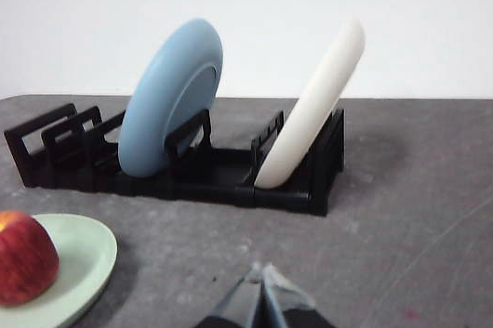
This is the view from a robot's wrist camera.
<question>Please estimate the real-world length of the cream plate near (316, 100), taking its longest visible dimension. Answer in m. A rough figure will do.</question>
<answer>0.17 metres.</answer>
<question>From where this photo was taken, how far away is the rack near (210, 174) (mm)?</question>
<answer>530 millimetres.</answer>
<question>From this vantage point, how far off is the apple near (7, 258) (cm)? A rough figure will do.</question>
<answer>32 centimetres.</answer>
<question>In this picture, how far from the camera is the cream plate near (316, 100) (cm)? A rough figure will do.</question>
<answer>35 centimetres.</answer>
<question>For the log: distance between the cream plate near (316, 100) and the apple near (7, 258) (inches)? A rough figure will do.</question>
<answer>11 inches.</answer>
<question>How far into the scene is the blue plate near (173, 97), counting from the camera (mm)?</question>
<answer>417 millimetres.</answer>
